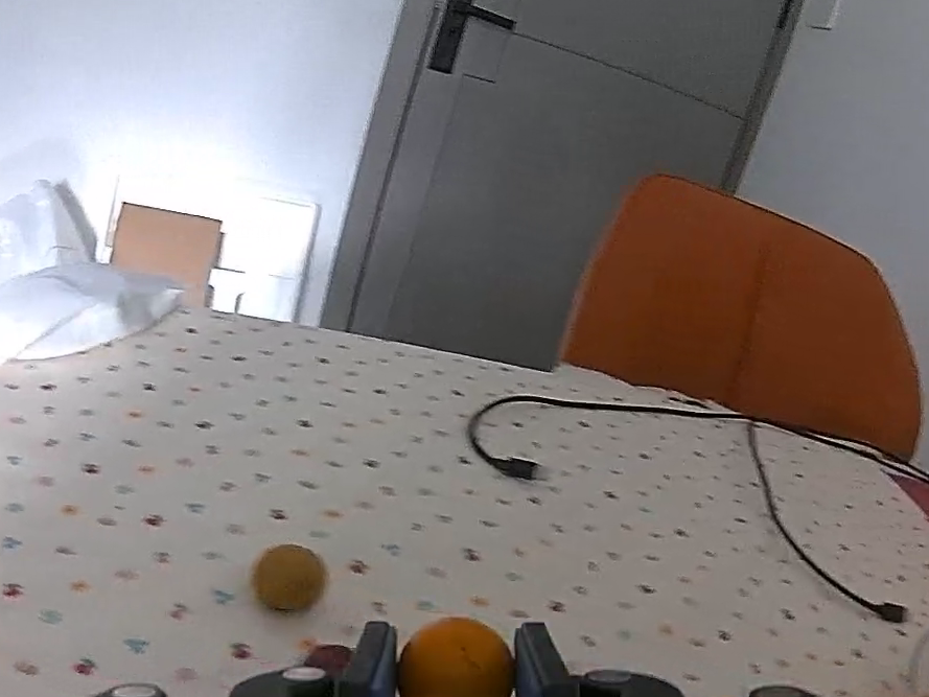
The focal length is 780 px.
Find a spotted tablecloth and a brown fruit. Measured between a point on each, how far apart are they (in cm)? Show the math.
Spotted tablecloth: pixel (52, 491), depth ≈ 30.7 cm
Brown fruit: pixel (289, 577), depth ≈ 28.6 cm
Offset in the image plane ≈ 11.8 cm
Depth offset = 30.7 - 28.6 = 2.1 cm
Straight-line distance = √(offset in the image plane² + depth offset²) = √(11.8² + 2.1²) = 12.0 cm
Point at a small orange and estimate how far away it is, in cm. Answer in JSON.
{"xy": [457, 676], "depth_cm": 13.1}
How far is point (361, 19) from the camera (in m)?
1.464
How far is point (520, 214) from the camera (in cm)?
174.1
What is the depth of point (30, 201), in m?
1.353
